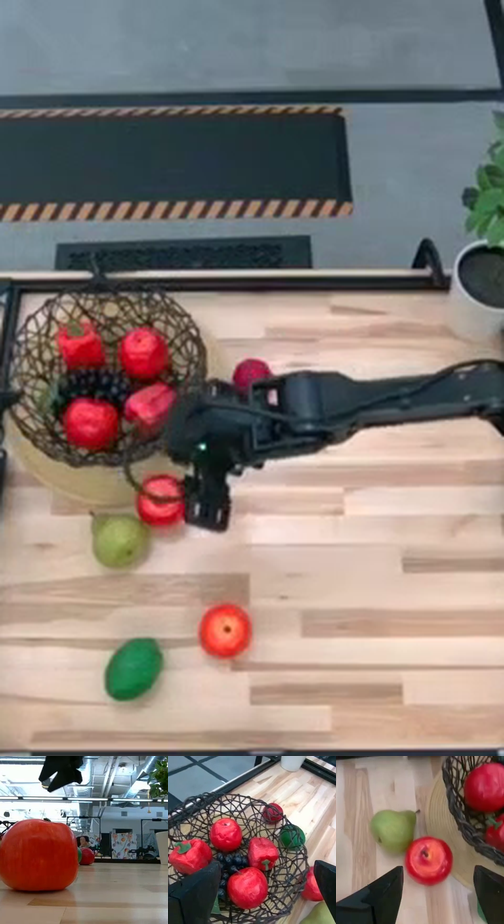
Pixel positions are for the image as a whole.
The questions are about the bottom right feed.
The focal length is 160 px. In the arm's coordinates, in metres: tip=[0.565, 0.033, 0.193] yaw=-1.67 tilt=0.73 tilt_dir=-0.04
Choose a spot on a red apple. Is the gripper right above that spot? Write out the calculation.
Red apple: pixel (428, 860)
Spot straight below the gripper: (434, 894)
Error right in the image ≈ -0.009 m
Error up in the image ≈ 0.042 m
Image right, in the arm's axes = (cos(yaw), sin(yaw)) = (cos(-1.67), sin(-1.67)) = (-0.099, -0.995)
Image up, in the arm's axes = (-sin(yaw), cos(yaw)) = (0.995, -0.099)
Move = error right × image right + error up × image up = -0.009 × (-0.099, -0.995) + 0.042 × (0.995, -0.099) = (0.043, 0.005) m
New position = tip + move = (0.565, 0.033) + (0.043, 0.005) = (0.608, 0.038) m
Length of the move = √(0.043² + 0.005²) = 0.043 m
Lined up (within 0.02 m)? 0.043 ≥ 0.02, so no
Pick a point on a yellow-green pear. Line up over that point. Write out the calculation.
Yellow-green pear: pixel (393, 830)
Spot straight below the gripper: (434, 894)
Error right in the image ≈ -0.062 m
Error up in the image ≈ 0.090 m
Image right, in the arm's axes = (cos(yaw), sin(yaw)) = (cos(-1.67), sin(-1.67)) = (-0.099, -0.995)
Image up, in the arm's axes = (-sin(yaw), cos(yaw)) = (0.995, -0.099)
Move = error right × image right + error up × image up = -0.062 × (-0.099, -0.995) + 0.090 × (0.995, -0.099) = (0.096, 0.053) m
New position = tip + move = (0.565, 0.033) + (0.096, 0.053) = (0.661, 0.086) m
Length of the move = √(0.096² + 0.053²) = 0.110 m
Lined up already (within 0.02 m)? 0.110 ≥ 0.02, so no
